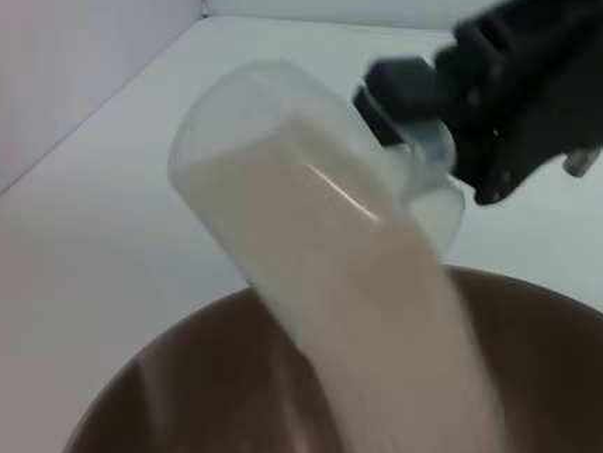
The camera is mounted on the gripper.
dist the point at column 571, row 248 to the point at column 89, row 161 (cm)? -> 33.8
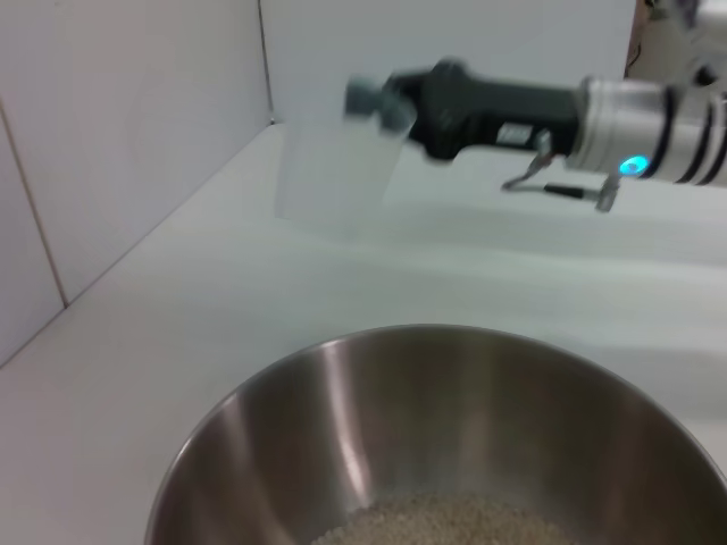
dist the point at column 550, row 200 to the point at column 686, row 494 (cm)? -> 39.5
